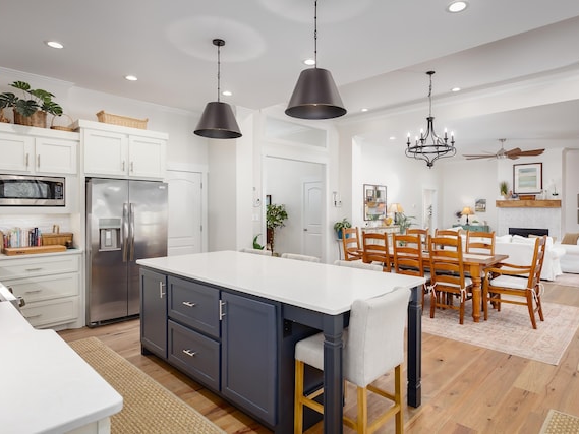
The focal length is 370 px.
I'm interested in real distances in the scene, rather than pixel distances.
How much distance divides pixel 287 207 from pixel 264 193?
2.78 meters

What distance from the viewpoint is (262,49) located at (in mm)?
3353

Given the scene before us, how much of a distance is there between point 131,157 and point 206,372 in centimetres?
293

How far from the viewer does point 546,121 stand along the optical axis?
612cm

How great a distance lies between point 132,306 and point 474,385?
144 inches

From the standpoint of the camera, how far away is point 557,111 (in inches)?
213

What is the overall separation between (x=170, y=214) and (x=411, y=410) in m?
4.10

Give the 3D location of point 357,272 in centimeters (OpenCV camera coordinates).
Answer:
(50, 41, 266)

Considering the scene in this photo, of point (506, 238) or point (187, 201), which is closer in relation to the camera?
point (187, 201)

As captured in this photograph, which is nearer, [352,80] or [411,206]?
[352,80]

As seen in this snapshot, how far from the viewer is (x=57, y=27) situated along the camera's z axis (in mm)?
3024

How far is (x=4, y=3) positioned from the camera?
2.67 metres

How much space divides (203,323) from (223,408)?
57 cm

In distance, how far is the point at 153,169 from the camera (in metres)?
4.65

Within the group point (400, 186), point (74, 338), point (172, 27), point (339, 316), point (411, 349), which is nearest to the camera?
point (339, 316)

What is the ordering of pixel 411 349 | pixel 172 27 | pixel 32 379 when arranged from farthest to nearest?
1. pixel 172 27
2. pixel 411 349
3. pixel 32 379

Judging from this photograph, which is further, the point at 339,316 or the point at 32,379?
the point at 339,316

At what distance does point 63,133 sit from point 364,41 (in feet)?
10.7

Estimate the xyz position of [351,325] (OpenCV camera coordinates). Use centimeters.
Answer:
(32, 55, 187)

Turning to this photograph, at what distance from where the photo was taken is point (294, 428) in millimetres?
2088

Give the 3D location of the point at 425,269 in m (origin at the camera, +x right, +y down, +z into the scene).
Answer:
(1.72, 0.67, 4.60)

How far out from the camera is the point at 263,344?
2.09 metres

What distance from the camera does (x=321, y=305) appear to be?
1803 millimetres
